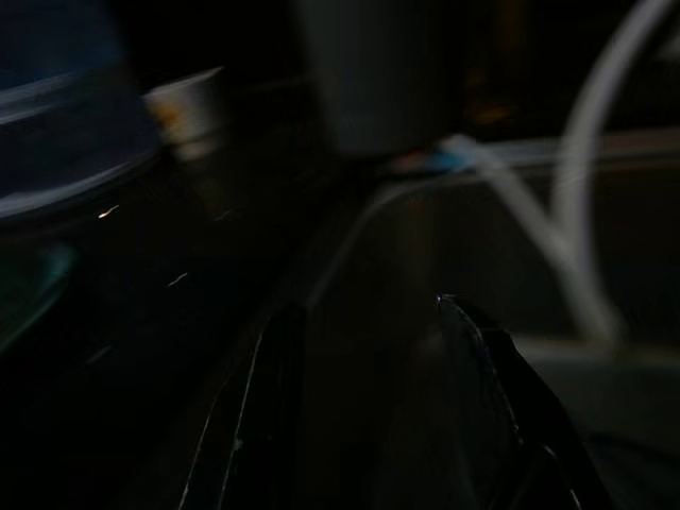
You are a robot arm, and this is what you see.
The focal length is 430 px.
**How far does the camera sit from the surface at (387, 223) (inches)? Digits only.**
14.1

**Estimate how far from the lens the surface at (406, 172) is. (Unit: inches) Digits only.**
15.1

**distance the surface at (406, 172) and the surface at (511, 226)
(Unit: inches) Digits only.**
4.0

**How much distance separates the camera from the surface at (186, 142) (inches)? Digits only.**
19.9

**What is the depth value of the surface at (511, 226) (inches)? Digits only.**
14.0

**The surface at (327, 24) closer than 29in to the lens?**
Yes.

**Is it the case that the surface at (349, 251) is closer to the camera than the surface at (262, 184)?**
Yes.

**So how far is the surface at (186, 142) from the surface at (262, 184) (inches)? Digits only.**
7.3

